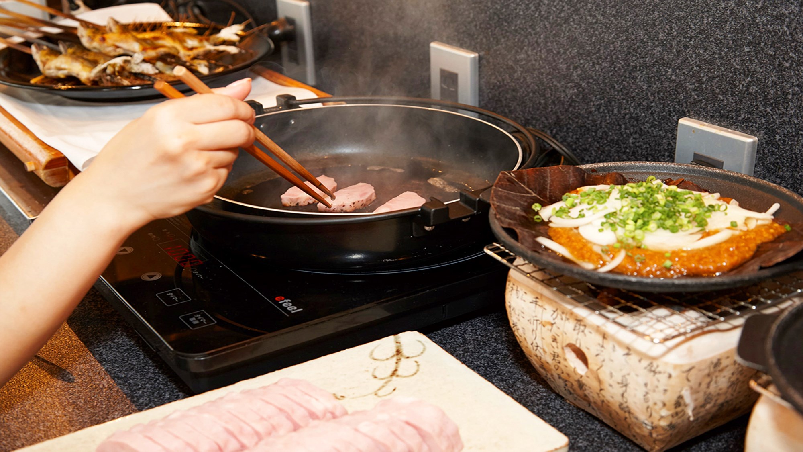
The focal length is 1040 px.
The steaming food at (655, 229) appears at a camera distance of 691mm.
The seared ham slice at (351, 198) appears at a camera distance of 953mm.
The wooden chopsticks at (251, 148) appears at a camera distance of 767mm.
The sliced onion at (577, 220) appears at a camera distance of 713mm.
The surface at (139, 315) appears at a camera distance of 792mm.
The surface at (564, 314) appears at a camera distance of 684mm.
